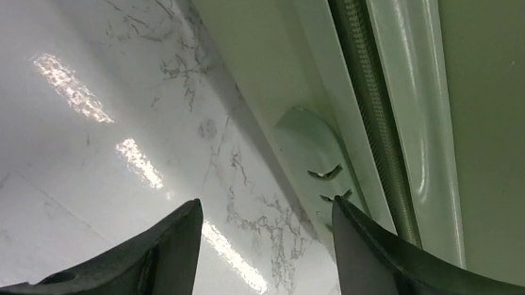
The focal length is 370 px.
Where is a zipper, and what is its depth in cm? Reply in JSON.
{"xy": [368, 90], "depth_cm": 12.0}
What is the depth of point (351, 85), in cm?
11.9
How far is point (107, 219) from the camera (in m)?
0.184
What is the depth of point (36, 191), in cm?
15.8
